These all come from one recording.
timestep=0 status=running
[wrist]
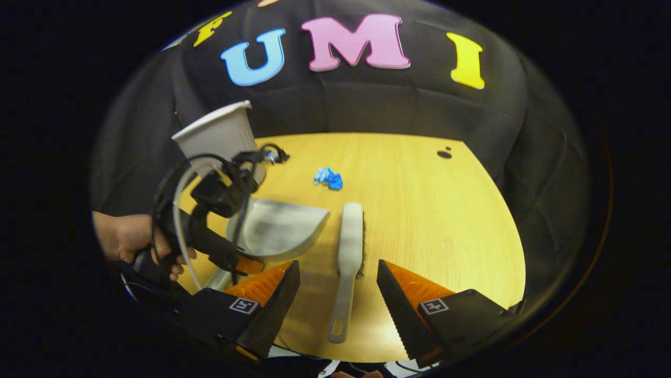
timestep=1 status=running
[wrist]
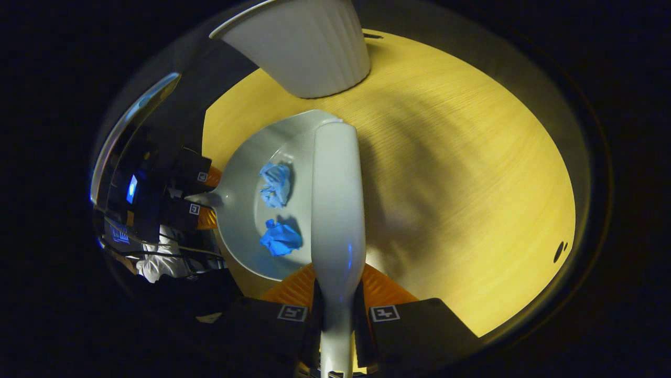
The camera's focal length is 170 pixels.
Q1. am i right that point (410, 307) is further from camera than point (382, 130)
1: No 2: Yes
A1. 1

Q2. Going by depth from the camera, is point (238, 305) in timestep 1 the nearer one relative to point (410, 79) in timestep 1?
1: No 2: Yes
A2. 2

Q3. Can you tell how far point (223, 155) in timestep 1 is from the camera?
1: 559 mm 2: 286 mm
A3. 2

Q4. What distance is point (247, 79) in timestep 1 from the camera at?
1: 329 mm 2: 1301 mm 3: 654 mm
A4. 1

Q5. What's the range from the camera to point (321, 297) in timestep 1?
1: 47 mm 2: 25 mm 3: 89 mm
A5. 3

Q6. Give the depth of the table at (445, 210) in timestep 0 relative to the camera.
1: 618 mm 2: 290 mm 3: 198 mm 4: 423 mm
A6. 2

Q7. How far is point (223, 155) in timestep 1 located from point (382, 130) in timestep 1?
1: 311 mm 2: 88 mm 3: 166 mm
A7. 1

